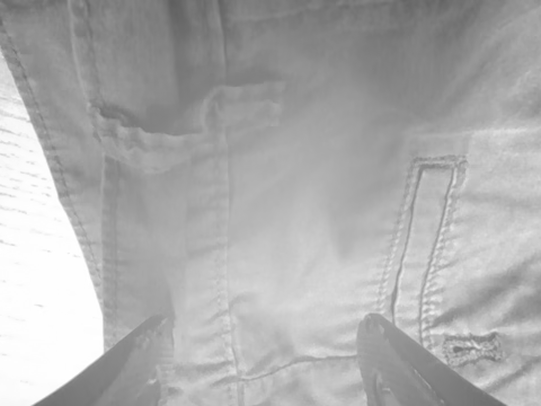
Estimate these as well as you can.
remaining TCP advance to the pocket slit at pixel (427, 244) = 48 mm
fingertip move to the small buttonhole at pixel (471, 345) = 90 mm right, 52 mm down, 44 mm forward
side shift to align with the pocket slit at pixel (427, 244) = 63 mm right
